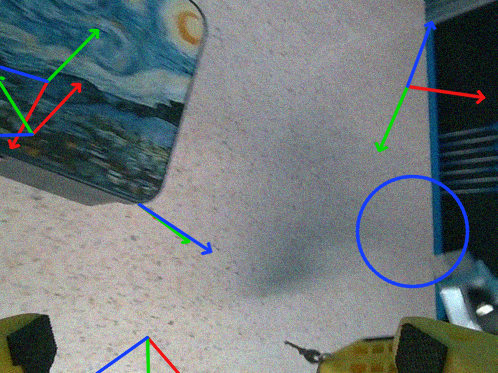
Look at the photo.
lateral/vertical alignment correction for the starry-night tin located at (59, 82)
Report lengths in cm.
You'd go 8cm left and 5cm up.
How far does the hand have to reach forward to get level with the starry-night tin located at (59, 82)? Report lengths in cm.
Roughly 10cm.
